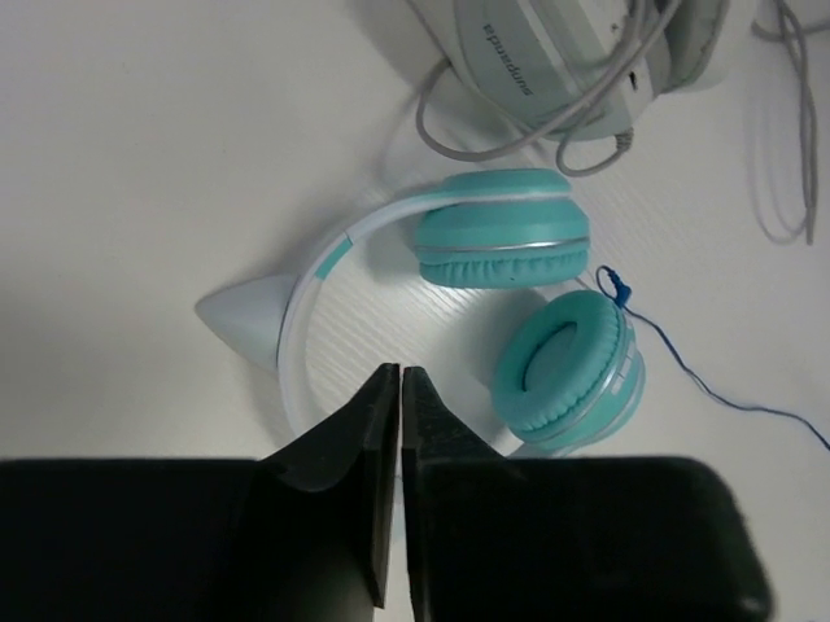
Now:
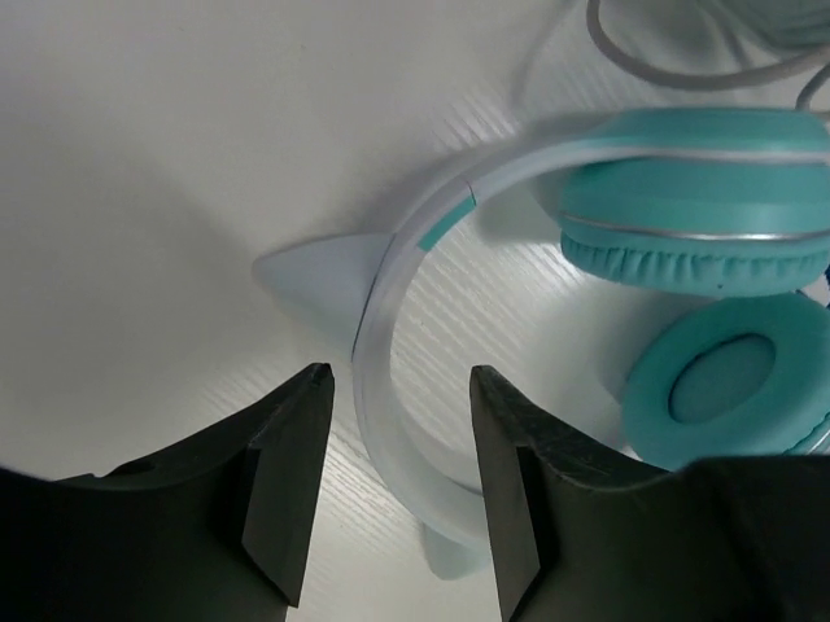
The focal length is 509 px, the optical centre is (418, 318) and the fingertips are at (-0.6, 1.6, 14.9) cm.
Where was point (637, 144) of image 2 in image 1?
[452, 196]
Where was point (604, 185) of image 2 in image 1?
[436, 224]
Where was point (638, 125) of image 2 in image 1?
[452, 184]
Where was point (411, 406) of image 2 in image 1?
[329, 408]
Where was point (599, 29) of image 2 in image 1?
[423, 128]
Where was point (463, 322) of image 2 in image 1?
[362, 337]
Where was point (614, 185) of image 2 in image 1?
[441, 223]
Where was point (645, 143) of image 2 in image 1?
[456, 195]
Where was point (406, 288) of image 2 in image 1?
[311, 311]
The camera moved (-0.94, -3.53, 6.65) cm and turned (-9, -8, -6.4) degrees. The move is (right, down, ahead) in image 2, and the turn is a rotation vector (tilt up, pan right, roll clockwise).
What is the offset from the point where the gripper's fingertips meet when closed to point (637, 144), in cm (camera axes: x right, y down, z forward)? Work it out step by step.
Same point in image 1: (452, 196)
Lens distortion: small
Corrected for the turn = (452, 196) rotated by (9, 8, 6.4) degrees = (548, 113)
Disparity in x = 548 − 637 = -89 px
Pixels from centre = 548 − 418 = 130 px
Depth = (focal length × move right − pixels from centre × move ahead) ÷ disparity = (509 × (-0.94) − 130 × 6.65) ÷ (-89) = (-478.46 − 864.5) ÷ (-89) = -1342.96 ÷ (-89) = 15.1 cm
Right of the camera = (x − centre x) × depth ÷ focal length = (637 − 418) × 15.1 ÷ 509 = 6.5 cm
Down from the camera = (y − centre y) × depth ÷ focal length = (144 − 318) × 15.1 ÷ 509 = -5.2 cm
Offset = (right, down, depth) − fingertips = (6.5, -5.2, 15.1) − (-0.6, 1.6, 14.9) = (7.1, -6.8, 0.2) cm
Between the fingers? no
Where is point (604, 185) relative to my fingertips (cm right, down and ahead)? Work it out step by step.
Same point in image 1: (436, 224)
Lens distortion: small
Corrected for the turn = (436, 224) rotated by (9, 8, 6.4) degrees = (526, 143)
Disparity in x = 526 − 604 = -78 px
Pixels from centre = 526 − 418 = 108 px
Depth = (focal length × move right − pixels from centre × move ahead) ÷ disparity = (509 × (-0.94) − 108 × 6.65) ÷ (-78) = (-478.46 − 718.2) ÷ (-78) = -1196.66 ÷ (-78) = 15.3 cm
Right of the camera = (x − centre x) × depth ÷ focal length = (604 − 418) × 15.3 ÷ 509 = 5.6 cm
Down from the camera = (y − centre y) × depth ÷ focal length = (185 − 318) × 15.3 ÷ 509 = -4.0 cm
Offset = (right, down, depth) − fingertips = (5.6, -4.0, 15.3) − (-0.6, 1.6, 14.9) = (6.2, -5.6, 0.4) cm
Between the fingers? no
